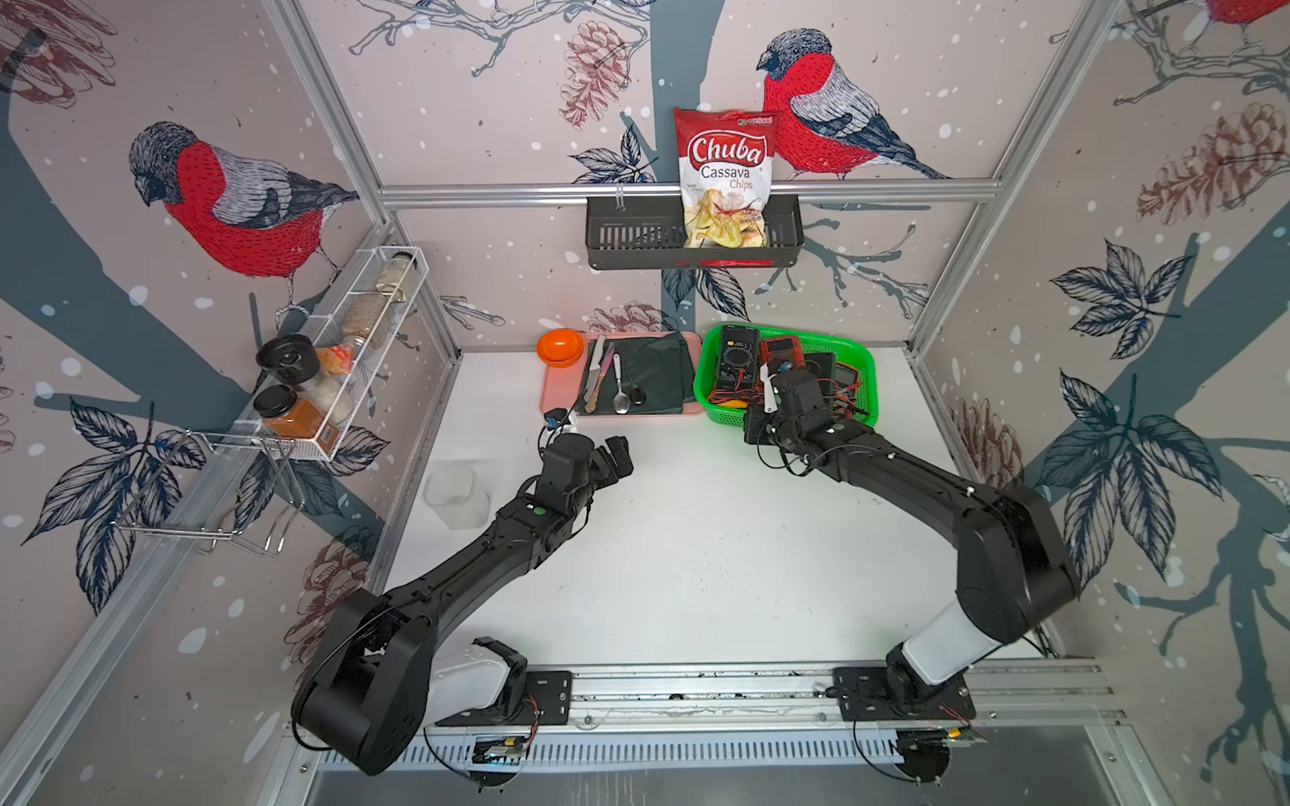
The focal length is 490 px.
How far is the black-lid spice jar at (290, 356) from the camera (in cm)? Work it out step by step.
True span ≈ 7.6 cm
Edges: (267, 339), (314, 374)
Span in the image = √((314 − 267)² + (374 − 339)²) = 59 px
Depth = focal length × true span ÷ span in the image = 490 × 7.6 ÷ 59 = 63.1 cm
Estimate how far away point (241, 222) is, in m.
0.679
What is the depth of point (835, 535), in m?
0.919
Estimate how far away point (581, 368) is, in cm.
118.7
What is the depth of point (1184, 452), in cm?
64.0
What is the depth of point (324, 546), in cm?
82.5
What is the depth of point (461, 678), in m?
0.545
